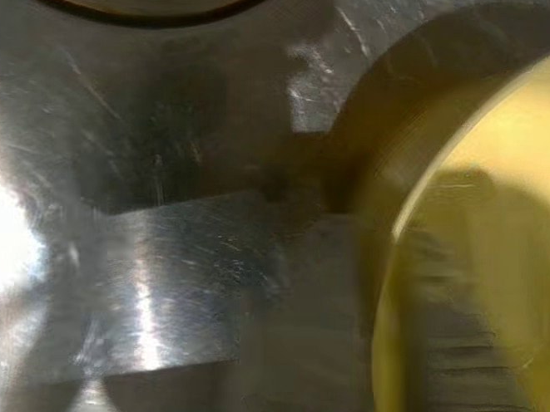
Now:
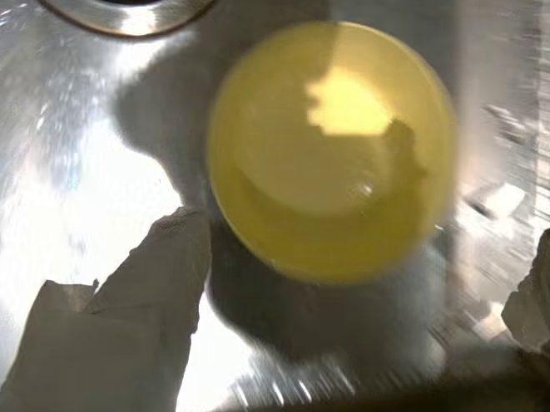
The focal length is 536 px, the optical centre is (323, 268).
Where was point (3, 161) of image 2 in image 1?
out of view
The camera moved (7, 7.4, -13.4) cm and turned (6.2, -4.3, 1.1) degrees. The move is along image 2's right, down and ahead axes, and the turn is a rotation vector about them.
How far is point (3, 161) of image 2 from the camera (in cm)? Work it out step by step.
In image 1: out of view, so can't triangulate
Estimated depth ≈ 28.3 cm
